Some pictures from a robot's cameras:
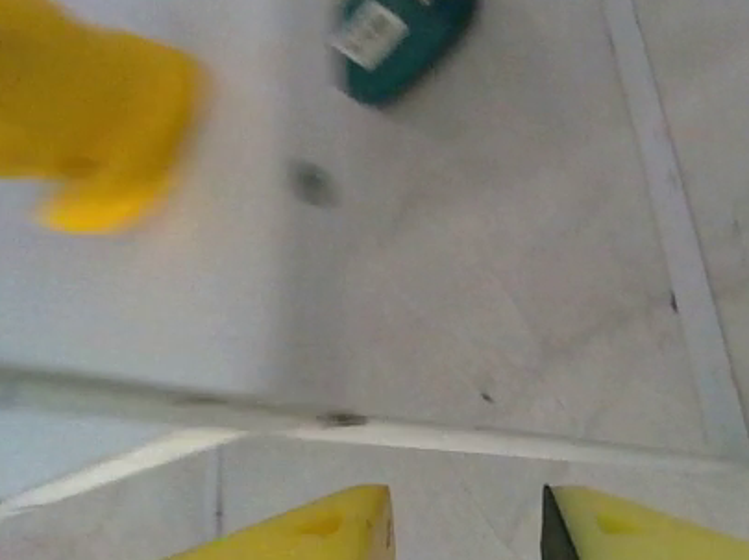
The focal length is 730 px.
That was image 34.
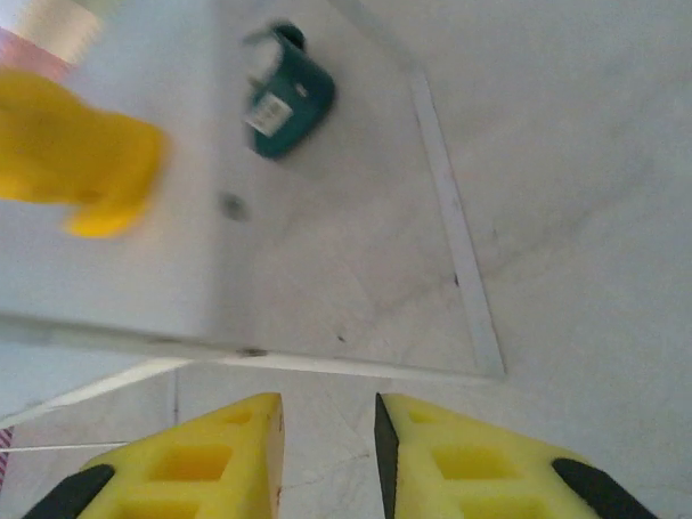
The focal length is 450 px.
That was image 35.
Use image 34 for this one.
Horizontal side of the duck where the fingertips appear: right
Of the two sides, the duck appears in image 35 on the left.
